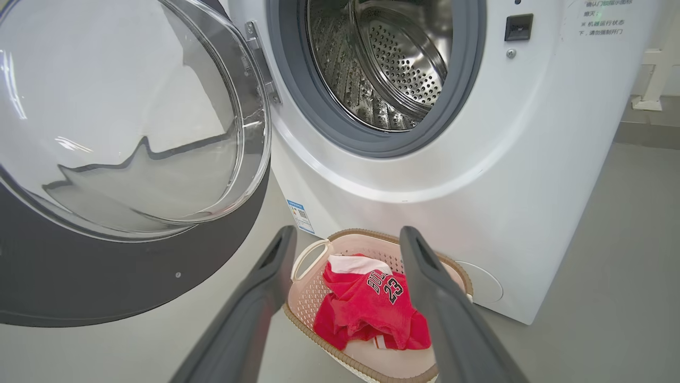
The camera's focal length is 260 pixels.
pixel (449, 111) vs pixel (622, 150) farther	pixel (622, 150)
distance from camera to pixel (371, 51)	28.4 in
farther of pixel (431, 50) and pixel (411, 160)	pixel (431, 50)
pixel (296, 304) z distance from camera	19.6 in
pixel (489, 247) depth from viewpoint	15.8 in
